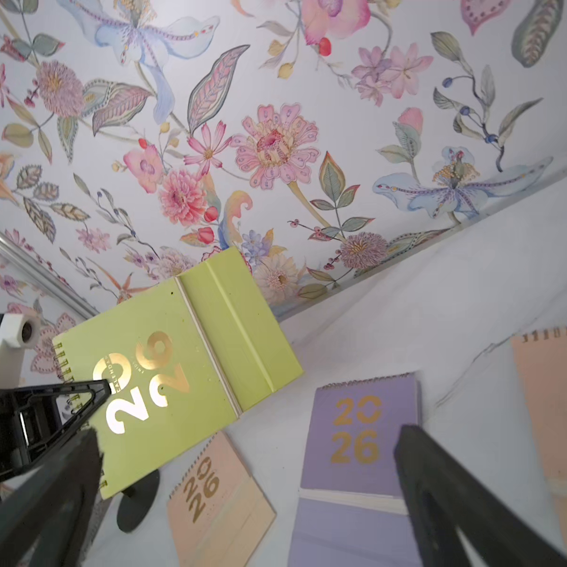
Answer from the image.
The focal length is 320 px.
- Is the lilac calendar @ (361,412) inside 6.3 in of the manipulator's finger tips? Reply YES or NO.
- NO
